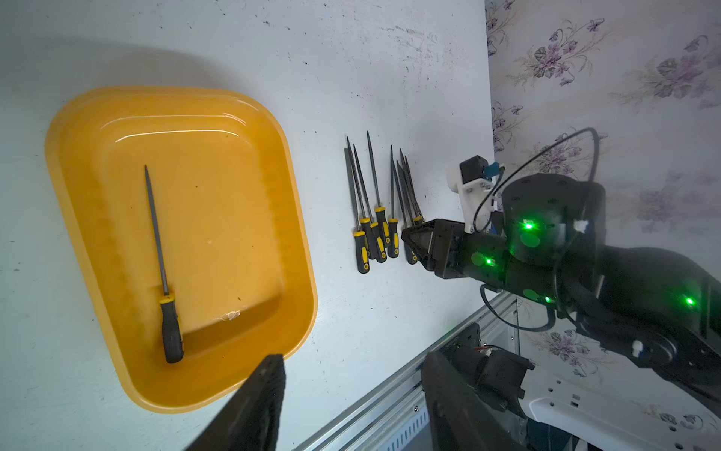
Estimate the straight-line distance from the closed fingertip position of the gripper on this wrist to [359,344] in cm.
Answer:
33.4

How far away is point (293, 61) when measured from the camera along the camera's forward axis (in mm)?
325

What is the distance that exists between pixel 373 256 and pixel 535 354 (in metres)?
0.662

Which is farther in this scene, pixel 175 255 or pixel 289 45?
pixel 289 45

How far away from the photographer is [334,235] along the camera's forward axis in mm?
368

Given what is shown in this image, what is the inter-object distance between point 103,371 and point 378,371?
35.0 cm

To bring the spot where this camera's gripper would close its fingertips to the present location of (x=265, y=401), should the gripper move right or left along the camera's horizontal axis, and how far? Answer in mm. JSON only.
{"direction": "left", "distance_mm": 28}

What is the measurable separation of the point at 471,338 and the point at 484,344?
8.1 cm

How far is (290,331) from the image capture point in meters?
0.286

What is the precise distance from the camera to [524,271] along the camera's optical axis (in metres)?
0.236

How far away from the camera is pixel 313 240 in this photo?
0.349 meters

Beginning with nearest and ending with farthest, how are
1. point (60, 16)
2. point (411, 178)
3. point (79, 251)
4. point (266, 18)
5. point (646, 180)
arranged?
point (79, 251), point (60, 16), point (266, 18), point (411, 178), point (646, 180)

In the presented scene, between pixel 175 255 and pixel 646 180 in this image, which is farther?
pixel 646 180

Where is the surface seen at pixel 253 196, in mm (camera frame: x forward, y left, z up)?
(297, 120, 29)

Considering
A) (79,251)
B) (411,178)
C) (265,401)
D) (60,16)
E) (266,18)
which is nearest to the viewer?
(265,401)

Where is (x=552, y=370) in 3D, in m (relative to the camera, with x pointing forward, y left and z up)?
(0.692, -0.540, -0.381)

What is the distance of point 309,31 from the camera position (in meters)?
0.338

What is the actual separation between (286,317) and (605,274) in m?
0.314

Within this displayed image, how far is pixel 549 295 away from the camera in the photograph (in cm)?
22.7

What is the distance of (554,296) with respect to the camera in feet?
0.739

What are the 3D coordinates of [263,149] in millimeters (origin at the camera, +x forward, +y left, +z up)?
(282, 103, 77)

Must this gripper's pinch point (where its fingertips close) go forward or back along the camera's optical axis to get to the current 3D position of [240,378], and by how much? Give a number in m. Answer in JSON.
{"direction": "forward", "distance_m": 0.141}

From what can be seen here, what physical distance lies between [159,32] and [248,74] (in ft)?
0.271

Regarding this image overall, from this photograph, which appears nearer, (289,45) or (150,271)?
(150,271)

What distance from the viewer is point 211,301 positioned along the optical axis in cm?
27.5

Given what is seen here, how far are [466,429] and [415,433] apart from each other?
54.1 cm

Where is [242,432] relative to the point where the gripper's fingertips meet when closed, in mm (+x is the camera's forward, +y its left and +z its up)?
(-32, 28, 1)
